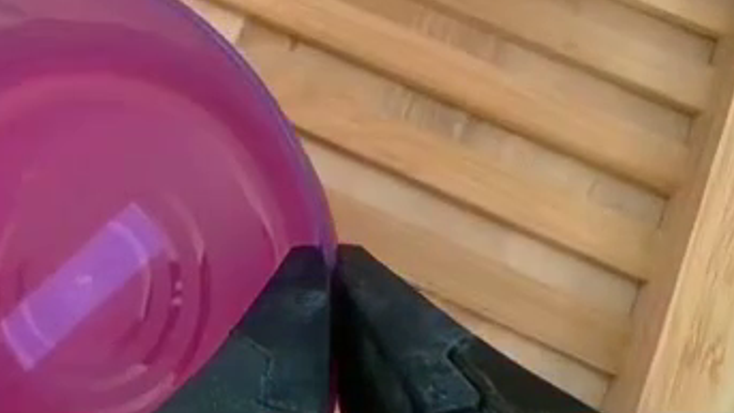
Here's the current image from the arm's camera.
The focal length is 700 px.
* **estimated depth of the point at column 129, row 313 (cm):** 14.0
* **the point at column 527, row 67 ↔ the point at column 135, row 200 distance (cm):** 12.6
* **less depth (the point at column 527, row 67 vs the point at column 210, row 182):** point at column 210, row 182
